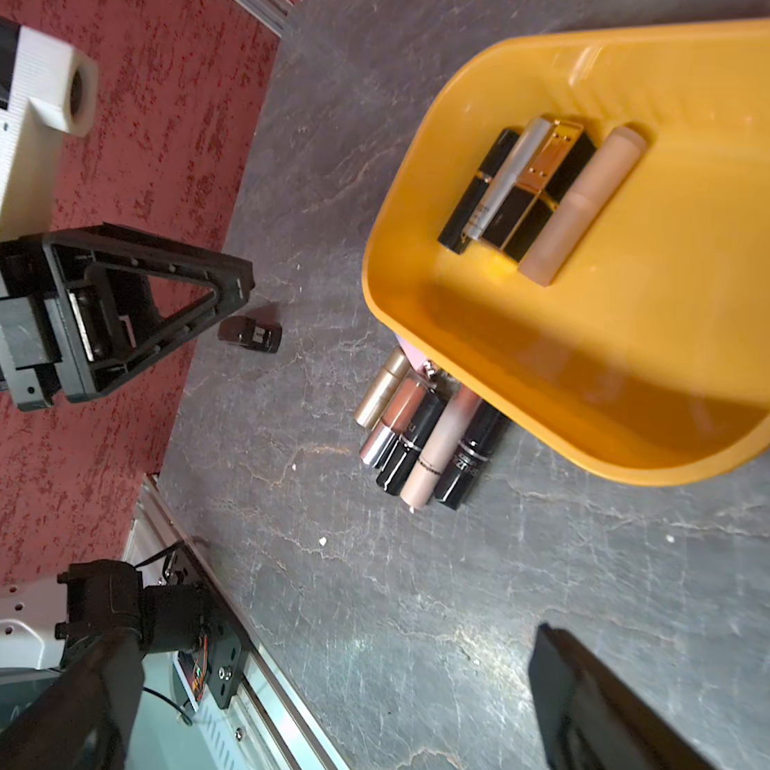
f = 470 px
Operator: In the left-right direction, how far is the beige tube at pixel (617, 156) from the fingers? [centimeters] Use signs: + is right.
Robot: 15.3
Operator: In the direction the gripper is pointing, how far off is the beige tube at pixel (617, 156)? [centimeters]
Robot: 21.6
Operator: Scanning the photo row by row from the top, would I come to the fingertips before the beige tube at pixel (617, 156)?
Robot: no
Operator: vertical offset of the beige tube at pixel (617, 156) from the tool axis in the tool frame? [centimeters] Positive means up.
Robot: 8.3
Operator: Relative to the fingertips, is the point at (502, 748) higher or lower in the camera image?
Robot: lower
